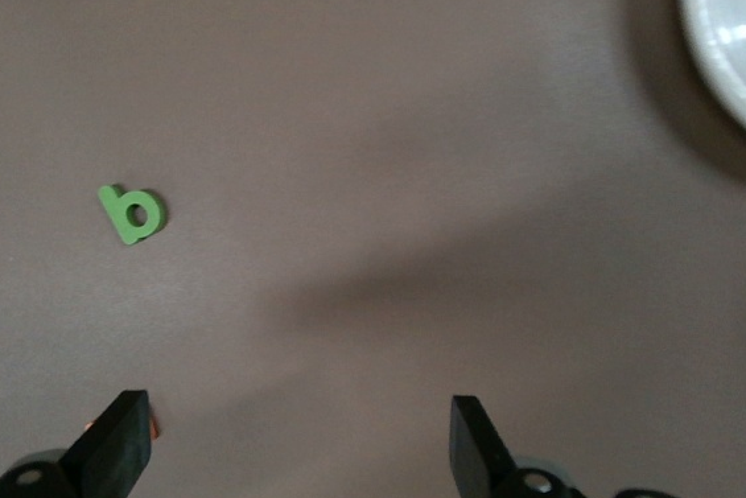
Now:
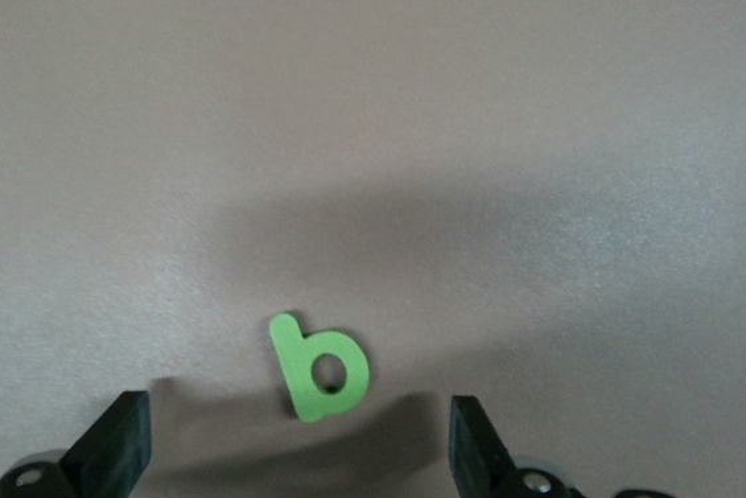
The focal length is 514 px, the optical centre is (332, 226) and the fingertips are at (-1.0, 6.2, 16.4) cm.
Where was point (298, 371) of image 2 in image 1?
[119, 217]
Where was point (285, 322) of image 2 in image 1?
[106, 190]
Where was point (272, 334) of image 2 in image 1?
[101, 199]
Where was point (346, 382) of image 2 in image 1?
[147, 218]
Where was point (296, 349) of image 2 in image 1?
[115, 204]
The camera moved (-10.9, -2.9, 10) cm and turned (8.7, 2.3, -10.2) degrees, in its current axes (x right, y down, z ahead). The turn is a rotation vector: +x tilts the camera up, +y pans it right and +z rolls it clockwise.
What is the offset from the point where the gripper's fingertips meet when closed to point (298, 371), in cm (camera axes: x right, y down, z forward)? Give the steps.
Match in image 1: (119, 217)
Lens distortion: small
With the camera's turn undone = (119, 217) rotated by (-8.7, -2.3, 10.2) degrees = (92, 255)
Parallax in x = 92 − 298 = -206 px
Pixels from centre = 92 − 332 = -240 px
Depth = (focal length × move right − pixels from centre × move ahead) / parallax = (514 × (-10.9) − (-240) × 10) / (-206) = (-5602.6 − (-2400)) / (-206) = -3202.6 / (-206) = 15.5 cm
Right of the camera = (x − centre x) × depth / focal length = (298 − 332) × 15.5 / 514 = -1.0 cm
Down from the camera = (y − centre y) × depth / focal length = (371 − 226) × 15.5 / 514 = 4.4 cm
From the fingertips = (right, down, depth) − fingertips = (-1.0, 4.4, 15.5) − (-1.0, 6.2, 16.4) = (0.0, -1.8, -0.9) cm
Between the fingers? no
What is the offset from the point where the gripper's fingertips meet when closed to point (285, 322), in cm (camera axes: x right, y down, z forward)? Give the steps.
Match in image 1: (106, 190)
Lens distortion: small
With the camera's turn undone = (106, 190) rotated by (-8.7, -2.3, 10.2) degrees = (85, 226)
Parallax in x = 85 − 285 = -200 px
Pixels from centre = 85 − 332 = -247 px
Depth = (focal length × move right − pixels from centre × move ahead) / parallax = (514 × (-10.9) − (-247) × 10) / (-200) = (-5602.6 − (-2470)) / (-200) = -3132.6 / (-200) = 15.7 cm
Right of the camera = (x − centre x) × depth / focal length = (285 − 332) × 15.7 / 514 = -1.4 cm
Down from the camera = (y − centre y) × depth / focal length = (322 − 226) × 15.7 / 514 = 2.9 cm
From the fingertips = (right, down, depth) − fingertips = (-1.4, 2.9, 15.7) − (-1.0, 6.2, 16.4) = (-0.4, -3.3, -0.7) cm
Between the fingers? no
